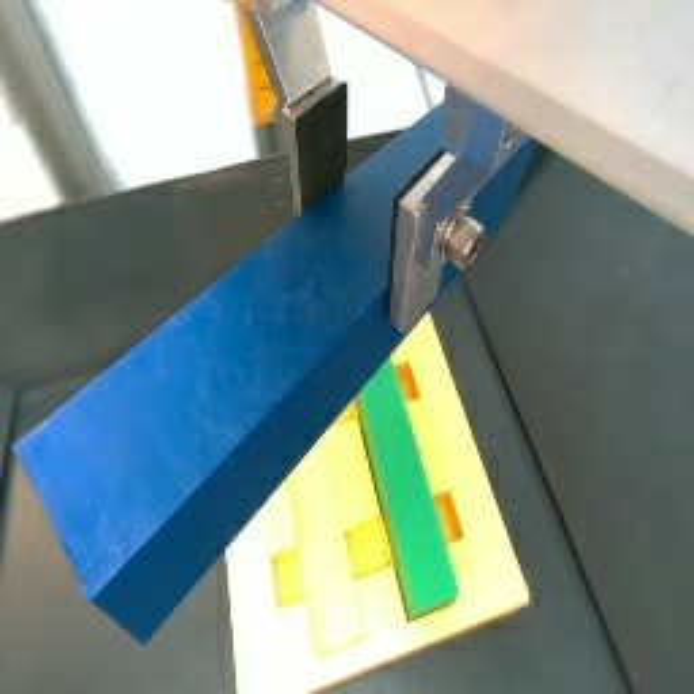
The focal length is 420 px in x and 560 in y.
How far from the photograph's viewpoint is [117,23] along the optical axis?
0.44m

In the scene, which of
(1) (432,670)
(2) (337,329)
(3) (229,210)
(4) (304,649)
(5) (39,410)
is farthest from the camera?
(5) (39,410)

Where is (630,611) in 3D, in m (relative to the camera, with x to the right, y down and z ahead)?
(0.244, 0.167, 0.352)

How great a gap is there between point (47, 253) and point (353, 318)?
38.7 cm

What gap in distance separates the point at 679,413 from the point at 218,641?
1.367 feet

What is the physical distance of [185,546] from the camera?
0.11 metres

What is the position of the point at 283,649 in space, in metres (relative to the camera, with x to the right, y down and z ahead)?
(-0.042, 0.172, 0.317)

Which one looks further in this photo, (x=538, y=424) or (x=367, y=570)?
(x=538, y=424)

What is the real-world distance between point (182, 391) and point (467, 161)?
0.09m

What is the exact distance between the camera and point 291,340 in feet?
0.42

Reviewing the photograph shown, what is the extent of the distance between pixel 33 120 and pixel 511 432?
551 mm

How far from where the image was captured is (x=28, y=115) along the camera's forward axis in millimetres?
424

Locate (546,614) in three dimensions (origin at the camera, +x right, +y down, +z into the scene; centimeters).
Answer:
(18.5, 18.0, 37.5)

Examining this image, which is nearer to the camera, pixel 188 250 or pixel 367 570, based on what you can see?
pixel 367 570

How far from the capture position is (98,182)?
488mm

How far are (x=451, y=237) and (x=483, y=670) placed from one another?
0.34m

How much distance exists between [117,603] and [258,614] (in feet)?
0.83

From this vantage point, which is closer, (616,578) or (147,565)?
(147,565)

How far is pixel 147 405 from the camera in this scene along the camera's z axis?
11.5 centimetres

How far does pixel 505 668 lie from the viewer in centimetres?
35.8

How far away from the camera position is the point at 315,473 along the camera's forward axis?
1.243 ft

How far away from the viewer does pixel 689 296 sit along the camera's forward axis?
35.3cm

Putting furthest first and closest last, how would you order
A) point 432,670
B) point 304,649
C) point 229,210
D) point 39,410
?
1. point 39,410
2. point 229,210
3. point 432,670
4. point 304,649
